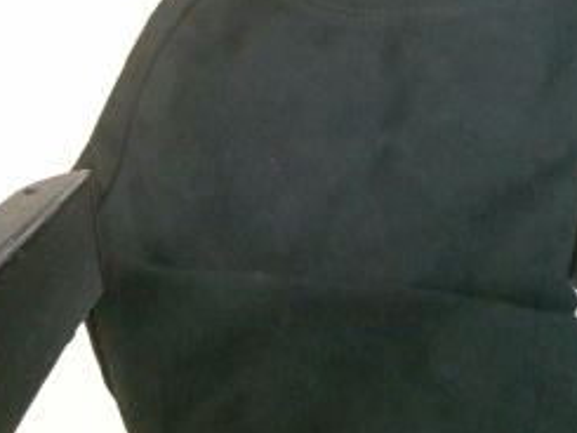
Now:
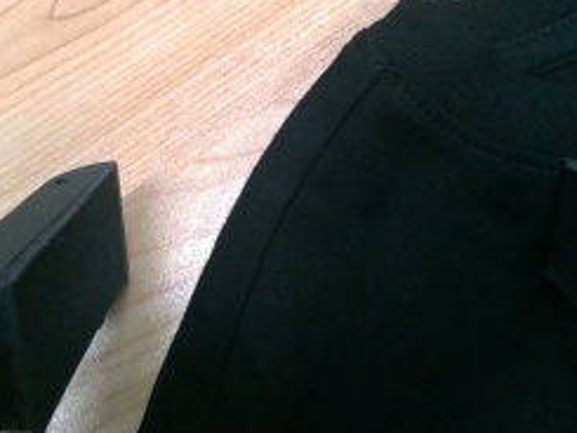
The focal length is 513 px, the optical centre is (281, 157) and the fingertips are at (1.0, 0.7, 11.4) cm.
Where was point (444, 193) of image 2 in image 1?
[283, 34]
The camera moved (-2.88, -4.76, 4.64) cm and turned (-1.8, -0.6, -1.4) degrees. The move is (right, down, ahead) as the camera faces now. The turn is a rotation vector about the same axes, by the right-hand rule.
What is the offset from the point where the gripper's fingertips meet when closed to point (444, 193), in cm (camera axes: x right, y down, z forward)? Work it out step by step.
Match in image 1: (283, 34)
Lens distortion: small
Without the rotation = (283, 34) rotated by (1.8, 0.6, 1.4) degrees = (292, 17)
Parallax in y = 17 − 193 = -176 px
Pixels from centre = 17 − 157 = -140 px
Depth = (focal length × move down − pixels from centre × move ahead) ÷ parallax = (513 × (-4.76) − (-140) × 4.64) ÷ (-176) = (-2441.88 − (-649.6)) ÷ (-176) = -1792.28 ÷ (-176) = 10.2 cm
Right of the camera = (x − centre x) × depth ÷ focal length = (444 − 281) × 10.2 ÷ 513 = 3.2 cm
Down from the camera = (y − centre y) × depth ÷ focal length = (193 − 157) × 10.2 ÷ 513 = 0.7 cm
Offset = (right, down, depth) − fingertips = (3.2, 0.7, 10.2) − (1.0, 0.7, 11.4) = (2.2, 0.0, -1.2) cm
Between the fingers? maybe
